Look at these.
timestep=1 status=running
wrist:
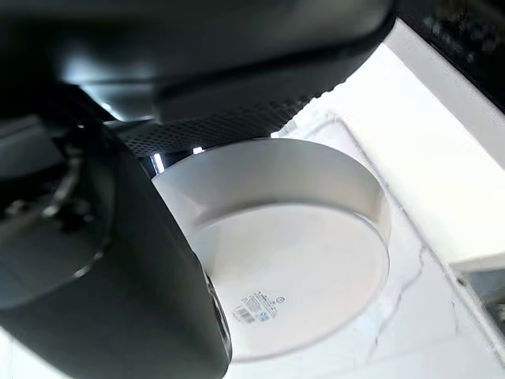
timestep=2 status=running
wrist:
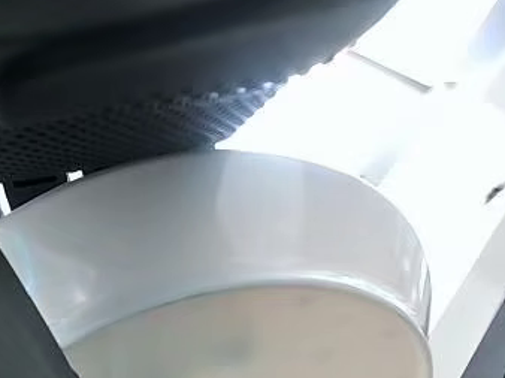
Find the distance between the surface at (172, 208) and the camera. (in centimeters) 8.6 cm
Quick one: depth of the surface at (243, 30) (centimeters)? 6.8 cm
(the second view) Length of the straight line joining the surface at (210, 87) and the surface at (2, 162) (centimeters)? 3.6 cm
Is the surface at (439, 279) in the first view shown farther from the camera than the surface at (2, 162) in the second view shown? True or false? true
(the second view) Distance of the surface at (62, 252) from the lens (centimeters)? 8.2 cm
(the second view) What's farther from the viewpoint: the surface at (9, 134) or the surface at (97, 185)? the surface at (97, 185)
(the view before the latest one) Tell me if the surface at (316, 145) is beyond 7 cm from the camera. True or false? true
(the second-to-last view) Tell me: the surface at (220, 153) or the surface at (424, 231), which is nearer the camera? the surface at (220, 153)
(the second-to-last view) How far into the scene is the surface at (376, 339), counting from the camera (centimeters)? 51.4 cm
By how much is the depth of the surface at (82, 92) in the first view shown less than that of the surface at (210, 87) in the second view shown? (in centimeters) 3.1 cm
